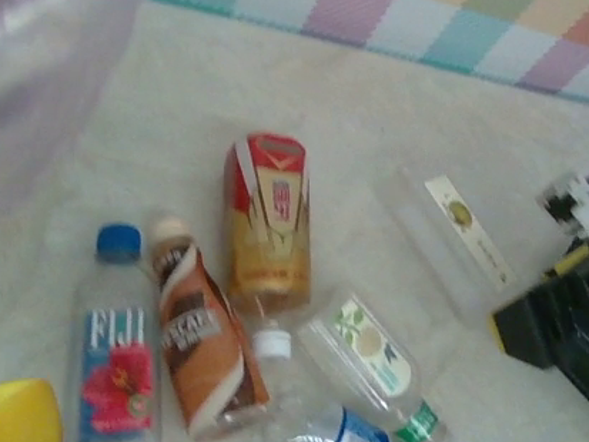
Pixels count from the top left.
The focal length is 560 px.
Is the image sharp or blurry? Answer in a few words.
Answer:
Somewhat blurry and soft.
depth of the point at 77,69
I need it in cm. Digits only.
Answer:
18.2
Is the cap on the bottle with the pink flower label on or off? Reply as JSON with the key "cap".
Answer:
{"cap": "on"}
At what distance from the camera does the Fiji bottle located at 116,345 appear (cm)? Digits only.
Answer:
36.0
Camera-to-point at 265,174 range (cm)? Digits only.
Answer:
45.1
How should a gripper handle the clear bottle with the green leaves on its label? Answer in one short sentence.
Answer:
Grip it gently around the body, since thin clear plastic can crumple if squeezed hard.
